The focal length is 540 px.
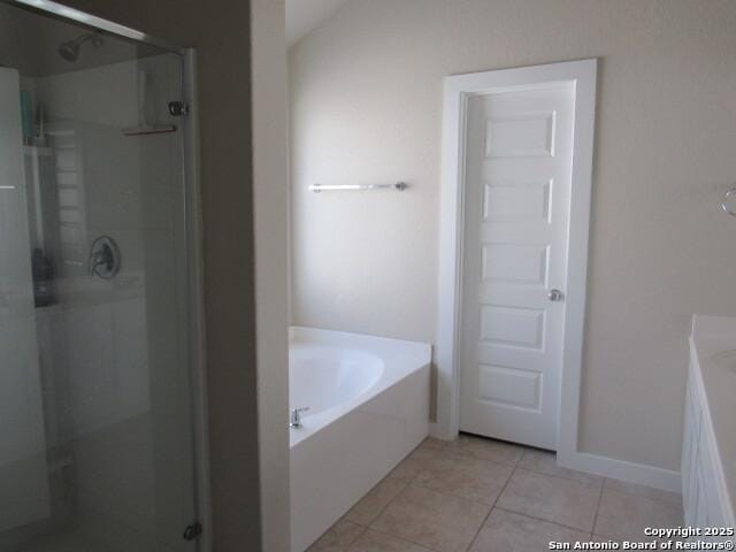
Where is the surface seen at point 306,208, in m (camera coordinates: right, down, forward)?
(-0.39, -0.43, 3.49)

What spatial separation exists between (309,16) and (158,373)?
2311mm

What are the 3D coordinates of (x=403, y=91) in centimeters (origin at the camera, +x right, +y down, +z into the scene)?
(20, -105, 308)

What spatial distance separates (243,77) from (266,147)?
0.64 ft

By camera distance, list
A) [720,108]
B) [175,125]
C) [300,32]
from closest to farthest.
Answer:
[175,125], [720,108], [300,32]

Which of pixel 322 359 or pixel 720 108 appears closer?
pixel 720 108

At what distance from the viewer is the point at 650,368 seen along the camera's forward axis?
8.55ft

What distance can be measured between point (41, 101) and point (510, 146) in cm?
217

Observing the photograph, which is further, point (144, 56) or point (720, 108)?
point (720, 108)

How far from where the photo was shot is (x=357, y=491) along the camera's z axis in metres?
2.49

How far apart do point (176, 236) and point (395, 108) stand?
5.92 ft

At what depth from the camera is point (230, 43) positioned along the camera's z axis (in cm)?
152

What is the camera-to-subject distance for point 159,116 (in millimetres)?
1670

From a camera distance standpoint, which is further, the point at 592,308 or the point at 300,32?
the point at 300,32

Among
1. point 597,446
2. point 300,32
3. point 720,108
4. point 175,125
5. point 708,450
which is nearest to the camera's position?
point 708,450

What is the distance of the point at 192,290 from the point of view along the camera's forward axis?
5.53 feet

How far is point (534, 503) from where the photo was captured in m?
2.51

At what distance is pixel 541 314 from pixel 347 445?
1.28 metres

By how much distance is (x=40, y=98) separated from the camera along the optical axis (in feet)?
5.45

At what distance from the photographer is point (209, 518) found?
175 centimetres

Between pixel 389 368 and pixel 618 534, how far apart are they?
1301 millimetres

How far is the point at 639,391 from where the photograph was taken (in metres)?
2.64

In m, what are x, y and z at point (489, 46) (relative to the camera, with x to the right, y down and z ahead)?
(0.63, -1.19, 2.82)
